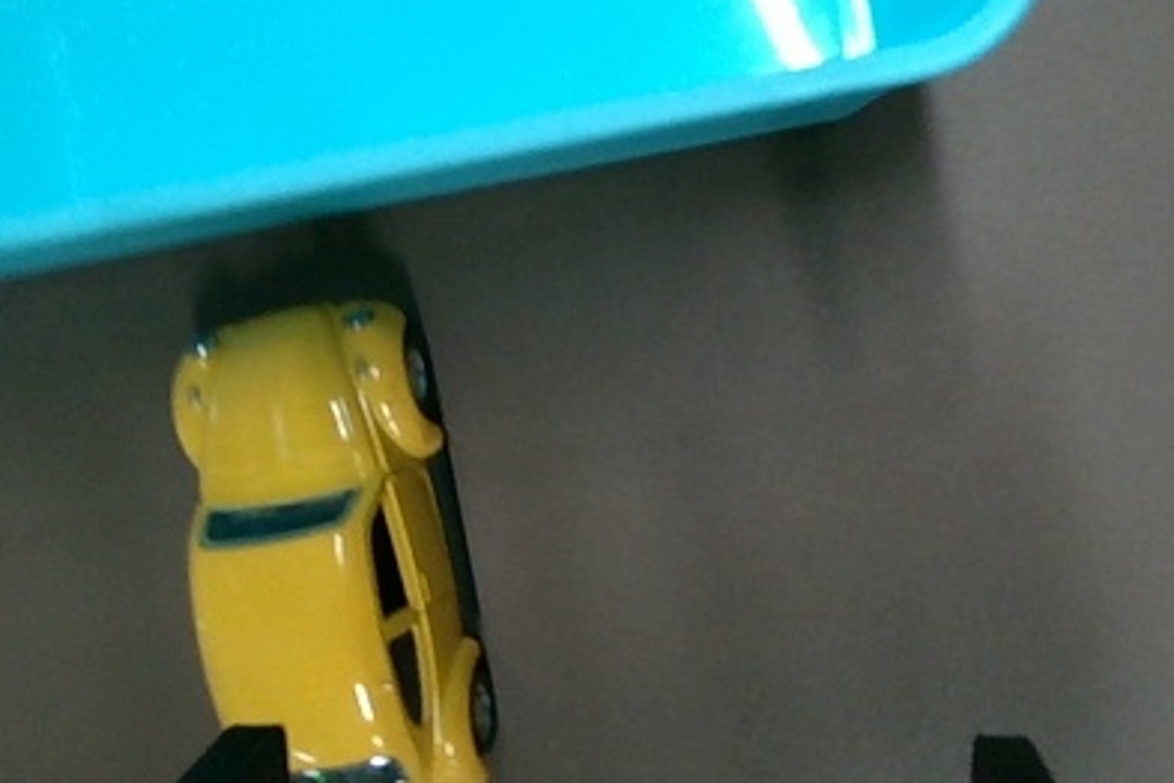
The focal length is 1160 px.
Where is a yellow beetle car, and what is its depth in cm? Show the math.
Location: (333, 596)
Edge pixels: (193, 600), (463, 548)
Size in pixels = sqrt((463 - 193)**2 + (600 - 548)**2) = 275 px
True size ~ 5.1 cm
Distance = focal length * true size / size in pixels = 1160 * 5.1 / 275 = 21.5 cm
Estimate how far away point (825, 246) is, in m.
0.226
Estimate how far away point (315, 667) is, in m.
0.208
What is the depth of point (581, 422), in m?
0.234
